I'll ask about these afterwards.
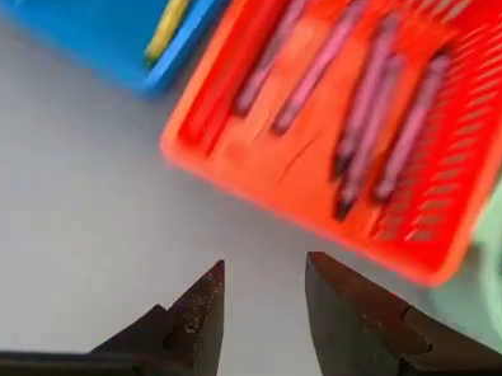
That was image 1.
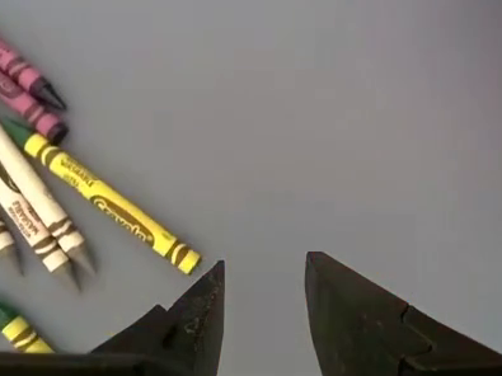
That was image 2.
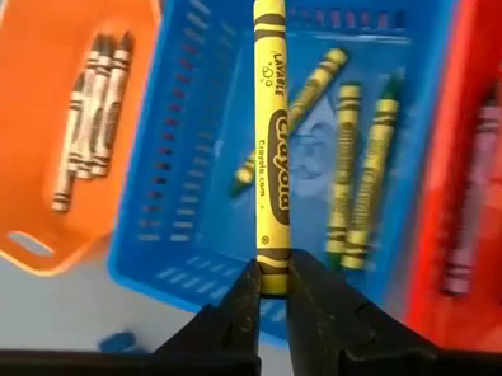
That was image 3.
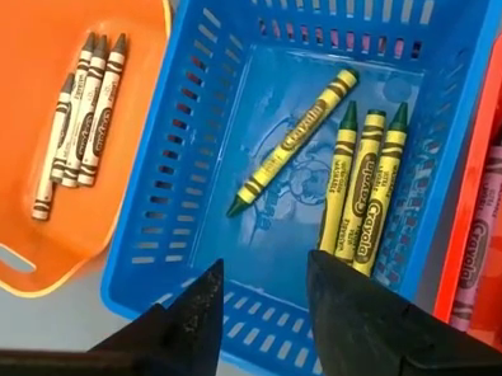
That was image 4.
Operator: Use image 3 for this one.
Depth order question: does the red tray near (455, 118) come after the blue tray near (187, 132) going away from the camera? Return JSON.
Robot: {"answer": false}
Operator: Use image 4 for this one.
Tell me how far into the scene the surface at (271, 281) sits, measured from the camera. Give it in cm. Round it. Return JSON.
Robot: {"answer_cm": 20}
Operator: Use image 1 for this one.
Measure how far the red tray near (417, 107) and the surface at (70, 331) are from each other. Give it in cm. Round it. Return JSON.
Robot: {"answer_cm": 20}
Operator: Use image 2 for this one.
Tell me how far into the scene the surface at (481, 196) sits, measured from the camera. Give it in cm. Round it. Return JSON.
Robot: {"answer_cm": 16}
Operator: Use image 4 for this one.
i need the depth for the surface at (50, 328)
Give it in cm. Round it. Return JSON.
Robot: {"answer_cm": 24}
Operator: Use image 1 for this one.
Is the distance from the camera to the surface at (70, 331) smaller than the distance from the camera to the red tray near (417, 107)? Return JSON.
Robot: {"answer": true}
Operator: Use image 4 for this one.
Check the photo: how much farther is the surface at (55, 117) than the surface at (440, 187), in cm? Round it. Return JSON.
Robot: {"answer_cm": 10}
